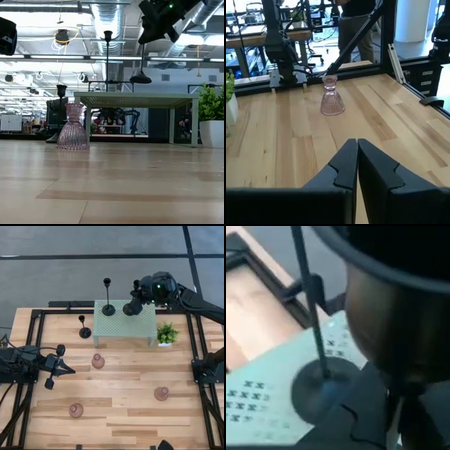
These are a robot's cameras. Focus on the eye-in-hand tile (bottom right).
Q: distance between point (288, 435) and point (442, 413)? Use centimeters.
About 23.9 cm
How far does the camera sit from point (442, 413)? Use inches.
About 2.8 in
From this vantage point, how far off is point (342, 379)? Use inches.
About 11.9 in
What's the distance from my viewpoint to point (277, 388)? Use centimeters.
About 32.1 cm
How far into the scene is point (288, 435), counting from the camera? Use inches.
About 11.5 in
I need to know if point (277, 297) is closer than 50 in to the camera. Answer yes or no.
Yes
